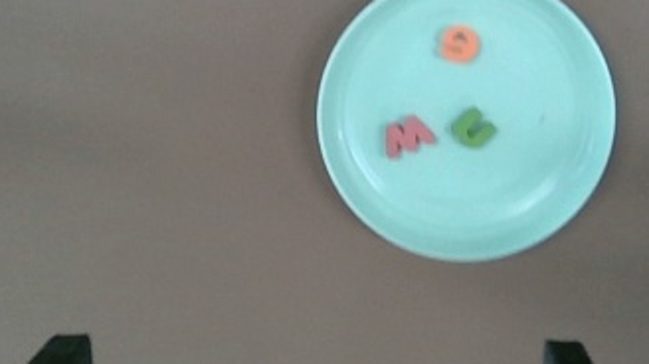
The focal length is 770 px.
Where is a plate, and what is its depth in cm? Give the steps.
Position in the image: (463, 95)
Edge pixels: (317, 114), (614, 114)
Apparent span = 614 - 317 = 297 px
True span ≈ 19.8 cm
Distance = focal length * true span / apparent span = 770 * 19.8 / 297 = 51.3 cm
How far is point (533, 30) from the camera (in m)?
0.518
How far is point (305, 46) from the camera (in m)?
0.539
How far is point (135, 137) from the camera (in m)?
0.559
